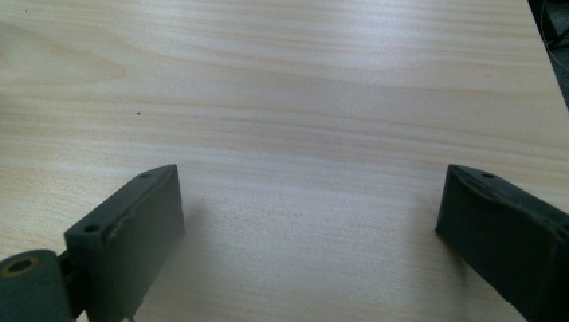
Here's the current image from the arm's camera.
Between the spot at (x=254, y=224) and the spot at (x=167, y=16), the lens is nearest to the spot at (x=254, y=224).
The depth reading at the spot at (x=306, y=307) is 9 cm.
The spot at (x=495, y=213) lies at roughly 7 cm from the camera.
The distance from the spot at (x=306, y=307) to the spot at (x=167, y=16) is 15 cm.
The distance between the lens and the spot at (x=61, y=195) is 11 cm.
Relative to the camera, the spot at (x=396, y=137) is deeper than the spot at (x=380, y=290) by 3 cm.
